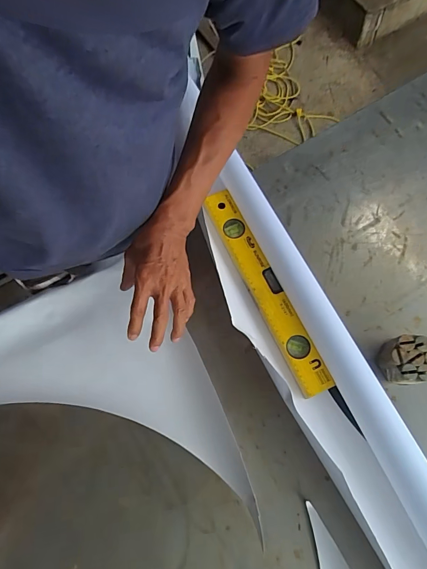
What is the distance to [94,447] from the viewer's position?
1.695ft

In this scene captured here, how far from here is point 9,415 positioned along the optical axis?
1.748 ft

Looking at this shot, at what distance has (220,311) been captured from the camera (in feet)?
1.94

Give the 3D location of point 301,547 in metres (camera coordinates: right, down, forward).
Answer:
(0.125, 0.374, 0.456)

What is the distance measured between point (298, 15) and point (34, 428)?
0.62 metres

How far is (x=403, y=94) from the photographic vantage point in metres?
0.75

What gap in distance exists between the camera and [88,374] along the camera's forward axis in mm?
552

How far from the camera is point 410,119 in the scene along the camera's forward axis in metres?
0.71

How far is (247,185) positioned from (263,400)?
0.37 metres

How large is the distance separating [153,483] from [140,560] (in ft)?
0.33

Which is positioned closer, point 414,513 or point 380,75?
point 414,513

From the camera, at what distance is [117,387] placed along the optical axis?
0.54 metres

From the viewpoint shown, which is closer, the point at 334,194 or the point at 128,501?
the point at 128,501

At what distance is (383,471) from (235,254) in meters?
0.40

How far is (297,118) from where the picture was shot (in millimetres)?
1658

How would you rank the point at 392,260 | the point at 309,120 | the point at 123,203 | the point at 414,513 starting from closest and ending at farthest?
the point at 123,203, the point at 414,513, the point at 392,260, the point at 309,120

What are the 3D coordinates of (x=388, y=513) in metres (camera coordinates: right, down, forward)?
(0.253, 0.331, 0.464)

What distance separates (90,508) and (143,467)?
0.302ft

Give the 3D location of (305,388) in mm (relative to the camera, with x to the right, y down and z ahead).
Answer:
(143, 162, 519)

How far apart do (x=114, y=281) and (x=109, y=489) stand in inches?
12.64

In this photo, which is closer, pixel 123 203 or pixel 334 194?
pixel 123 203

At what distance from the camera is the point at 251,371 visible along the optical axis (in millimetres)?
562

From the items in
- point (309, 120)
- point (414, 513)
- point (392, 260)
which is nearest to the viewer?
point (414, 513)
